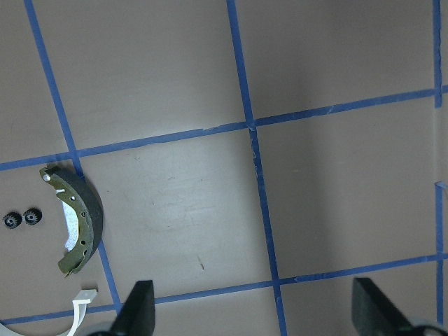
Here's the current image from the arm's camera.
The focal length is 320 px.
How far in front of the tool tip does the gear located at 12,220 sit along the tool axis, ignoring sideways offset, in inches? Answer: It's 11.0in.
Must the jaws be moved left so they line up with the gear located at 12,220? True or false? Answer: True.
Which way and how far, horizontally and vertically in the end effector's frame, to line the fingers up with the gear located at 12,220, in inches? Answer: You'd move 12.1in to the left and 1.8in down.
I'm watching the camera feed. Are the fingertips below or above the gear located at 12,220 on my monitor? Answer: In the picture, the fingertips are below the gear located at 12,220.
